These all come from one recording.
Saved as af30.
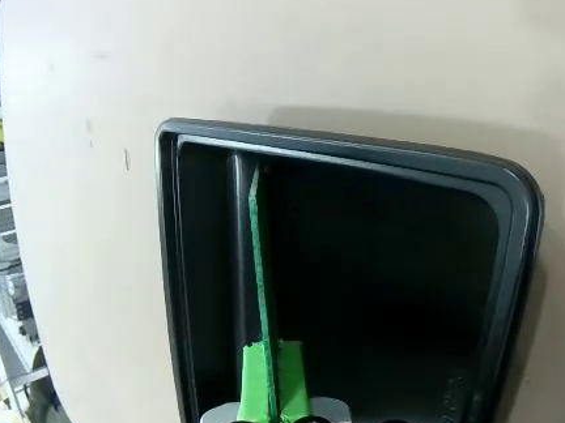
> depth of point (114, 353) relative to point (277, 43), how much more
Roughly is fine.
approximately 19 centimeters
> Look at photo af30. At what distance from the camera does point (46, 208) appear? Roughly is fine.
approximately 41 centimeters
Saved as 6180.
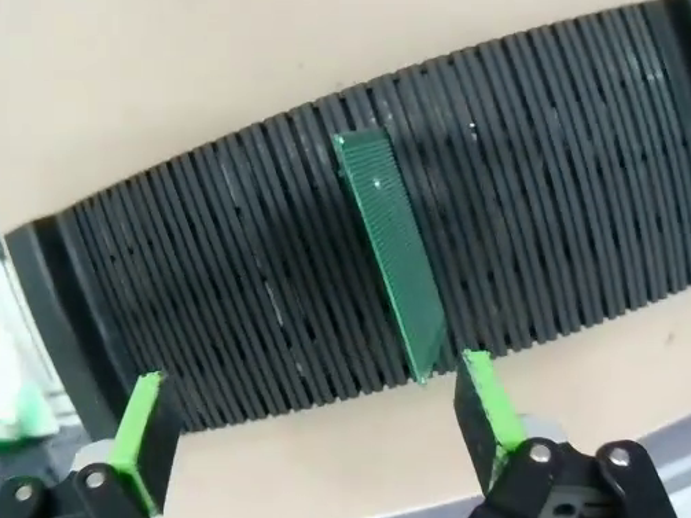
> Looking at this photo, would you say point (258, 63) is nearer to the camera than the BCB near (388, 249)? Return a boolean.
false
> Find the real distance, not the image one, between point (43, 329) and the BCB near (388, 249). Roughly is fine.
approximately 24 centimeters
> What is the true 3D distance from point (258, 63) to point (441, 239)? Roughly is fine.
approximately 15 centimeters
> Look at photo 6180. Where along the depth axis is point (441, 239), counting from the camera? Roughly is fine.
approximately 28 centimeters
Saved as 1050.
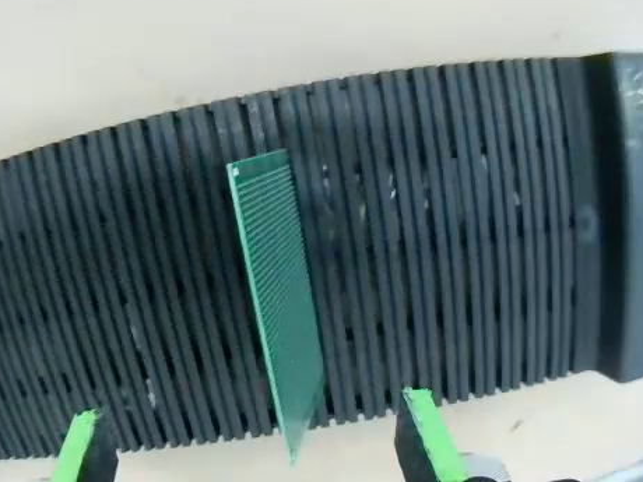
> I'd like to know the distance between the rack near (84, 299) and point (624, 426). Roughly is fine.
approximately 36 centimeters
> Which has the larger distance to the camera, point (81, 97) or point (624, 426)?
point (624, 426)
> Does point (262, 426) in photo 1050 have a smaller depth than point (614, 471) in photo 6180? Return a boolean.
false
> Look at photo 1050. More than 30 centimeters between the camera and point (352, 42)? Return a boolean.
false
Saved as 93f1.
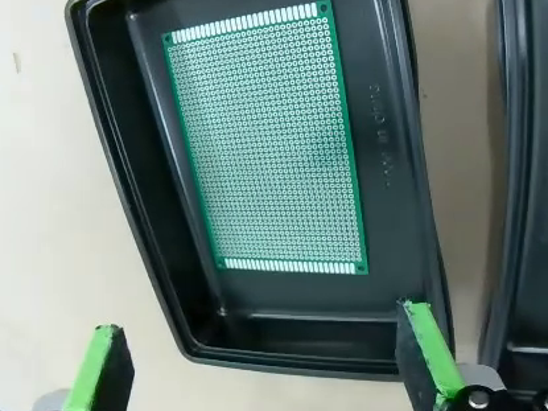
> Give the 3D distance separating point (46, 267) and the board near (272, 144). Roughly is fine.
approximately 21 centimeters
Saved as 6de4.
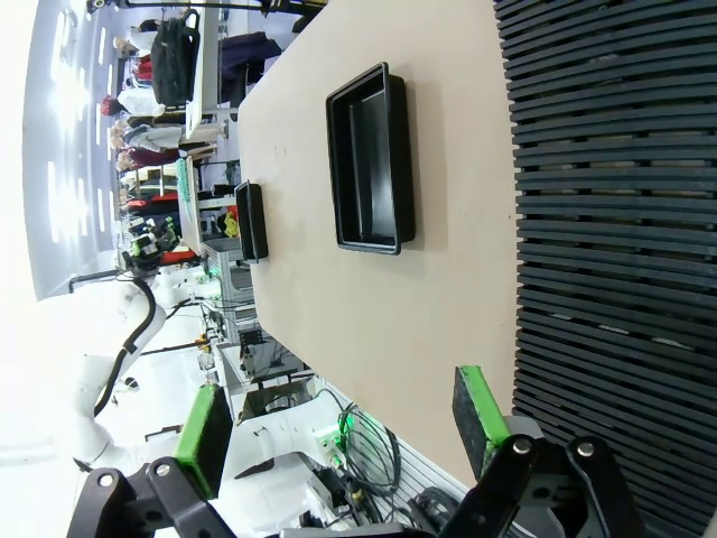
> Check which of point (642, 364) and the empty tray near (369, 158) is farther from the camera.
the empty tray near (369, 158)
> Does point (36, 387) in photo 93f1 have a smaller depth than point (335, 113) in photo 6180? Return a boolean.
false
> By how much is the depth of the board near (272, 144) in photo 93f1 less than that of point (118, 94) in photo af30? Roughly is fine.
5 centimeters
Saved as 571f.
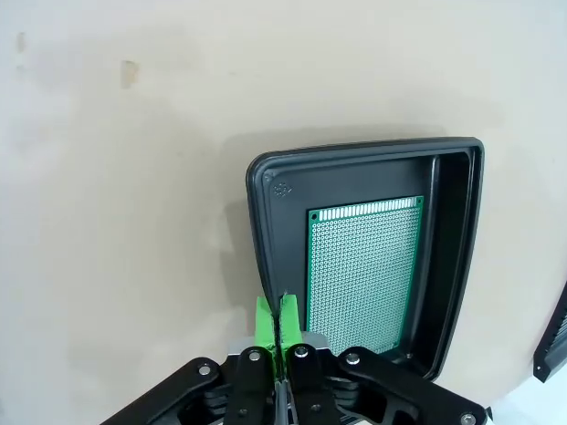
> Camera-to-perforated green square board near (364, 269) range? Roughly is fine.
approximately 17 centimeters
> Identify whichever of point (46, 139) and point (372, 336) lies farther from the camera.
point (372, 336)
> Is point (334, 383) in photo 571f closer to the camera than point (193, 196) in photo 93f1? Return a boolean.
true
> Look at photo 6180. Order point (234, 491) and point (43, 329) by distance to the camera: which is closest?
point (43, 329)
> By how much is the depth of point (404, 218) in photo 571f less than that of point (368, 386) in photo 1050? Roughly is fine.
9 centimeters
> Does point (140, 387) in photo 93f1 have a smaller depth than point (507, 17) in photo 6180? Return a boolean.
false
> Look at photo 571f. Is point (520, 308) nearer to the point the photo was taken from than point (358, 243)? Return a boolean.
false
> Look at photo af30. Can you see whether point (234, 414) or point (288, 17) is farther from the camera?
point (288, 17)
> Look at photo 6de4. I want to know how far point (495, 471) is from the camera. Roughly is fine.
approximately 9 centimeters
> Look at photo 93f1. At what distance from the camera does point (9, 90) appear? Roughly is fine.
approximately 26 centimeters
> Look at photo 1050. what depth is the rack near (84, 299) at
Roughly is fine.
approximately 24 centimeters
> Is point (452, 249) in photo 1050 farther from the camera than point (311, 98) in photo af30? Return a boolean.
true
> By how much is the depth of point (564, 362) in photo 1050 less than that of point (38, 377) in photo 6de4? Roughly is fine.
271 centimeters
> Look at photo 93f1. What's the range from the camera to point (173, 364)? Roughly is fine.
approximately 30 centimeters
